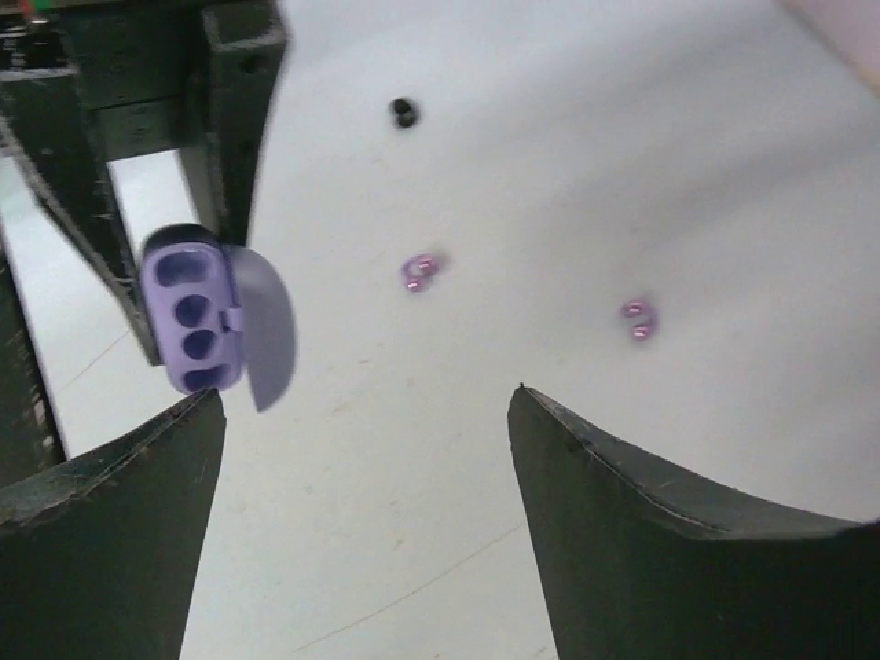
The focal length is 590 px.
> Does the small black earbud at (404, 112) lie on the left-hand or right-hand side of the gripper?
right
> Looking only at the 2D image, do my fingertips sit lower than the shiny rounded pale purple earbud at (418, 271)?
yes
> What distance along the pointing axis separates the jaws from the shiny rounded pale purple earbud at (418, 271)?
24.2 centimeters
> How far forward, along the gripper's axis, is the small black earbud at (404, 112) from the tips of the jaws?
38.2 centimeters
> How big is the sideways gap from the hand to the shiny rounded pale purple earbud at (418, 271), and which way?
right by 3.9 centimeters
